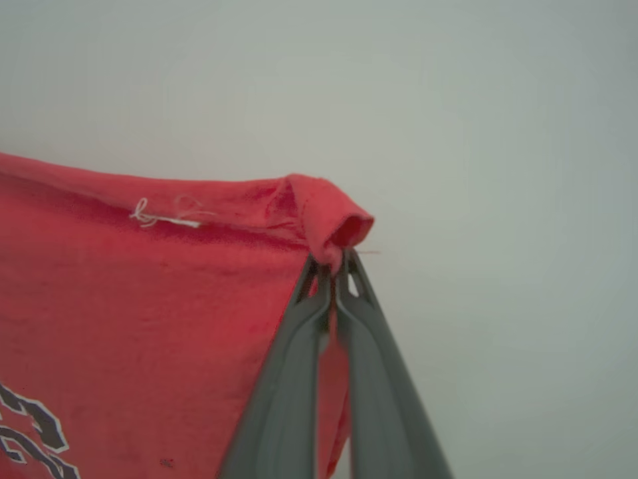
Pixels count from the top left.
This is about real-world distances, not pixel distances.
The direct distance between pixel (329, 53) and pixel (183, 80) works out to 11 cm.
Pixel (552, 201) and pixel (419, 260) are 11 cm apart.
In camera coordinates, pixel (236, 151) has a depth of 24 cm.
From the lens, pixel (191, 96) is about 24 cm away.
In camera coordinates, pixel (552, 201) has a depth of 23 cm.
